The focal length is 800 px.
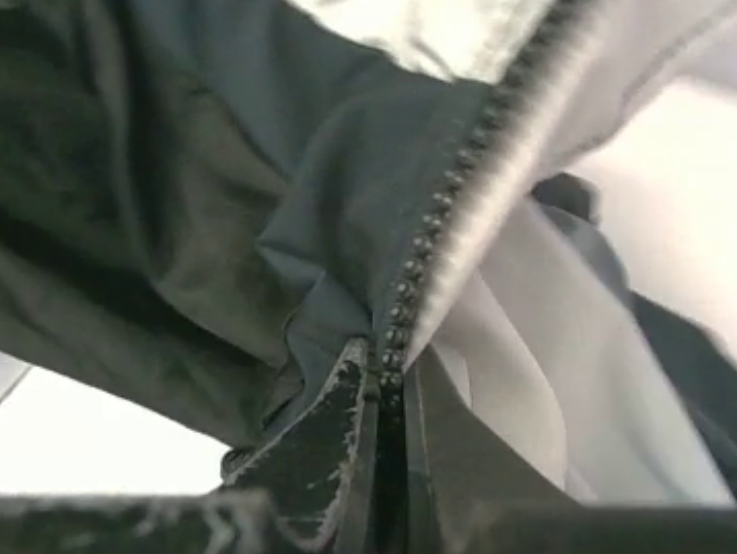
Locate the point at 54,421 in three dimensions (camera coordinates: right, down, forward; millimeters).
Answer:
(-285, 131, 741)

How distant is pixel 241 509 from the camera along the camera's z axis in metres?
0.035

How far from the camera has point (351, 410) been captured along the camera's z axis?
0.346 ft

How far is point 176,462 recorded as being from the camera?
67.6 centimetres

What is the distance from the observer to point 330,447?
0.092m

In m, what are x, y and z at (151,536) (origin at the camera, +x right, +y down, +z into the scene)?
(-0.009, 0.011, 0.034)

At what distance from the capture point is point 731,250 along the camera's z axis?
604 millimetres

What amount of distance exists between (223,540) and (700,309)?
61.0 cm

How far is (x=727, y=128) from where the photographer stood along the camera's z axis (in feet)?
2.159

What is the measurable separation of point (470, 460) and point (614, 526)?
5.6 cm

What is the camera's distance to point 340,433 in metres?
0.097

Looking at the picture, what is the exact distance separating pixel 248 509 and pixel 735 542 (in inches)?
0.81

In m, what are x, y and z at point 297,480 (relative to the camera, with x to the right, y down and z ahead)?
(-0.007, 0.021, 0.083)

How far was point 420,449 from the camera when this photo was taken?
9.2 centimetres

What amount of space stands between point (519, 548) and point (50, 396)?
792mm

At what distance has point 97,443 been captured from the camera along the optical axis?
0.713m
